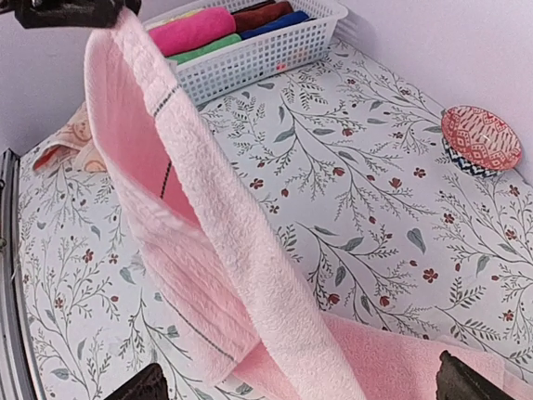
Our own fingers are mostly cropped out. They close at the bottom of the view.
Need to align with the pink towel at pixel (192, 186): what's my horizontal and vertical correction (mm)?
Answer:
Translate 49 millimetres to the left and 43 millimetres up.
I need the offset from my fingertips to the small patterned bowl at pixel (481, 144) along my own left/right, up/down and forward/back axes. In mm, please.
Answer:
Approximately 264 millimetres to the right, 19 millimetres up and 342 millimetres forward.
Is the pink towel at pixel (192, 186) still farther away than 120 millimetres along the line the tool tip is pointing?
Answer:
No
